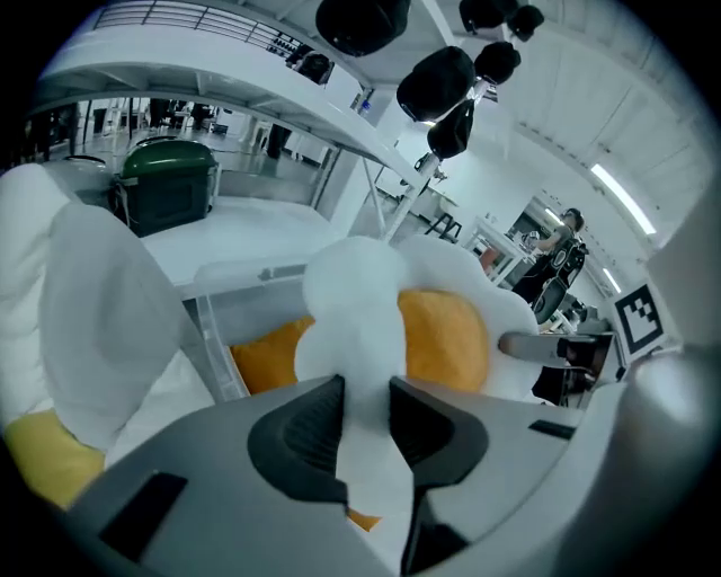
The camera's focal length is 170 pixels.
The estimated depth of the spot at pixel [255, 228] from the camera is 0.549m.
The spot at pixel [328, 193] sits 0.986m from the camera.
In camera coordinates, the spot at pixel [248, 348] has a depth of 0.347m.
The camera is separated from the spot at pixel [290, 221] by 0.721m.
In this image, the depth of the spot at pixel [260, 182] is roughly 0.722m.
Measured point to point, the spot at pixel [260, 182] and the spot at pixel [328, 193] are 0.413m apart.
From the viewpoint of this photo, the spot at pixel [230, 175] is 0.595m away.
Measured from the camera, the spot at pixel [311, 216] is 0.886m away.
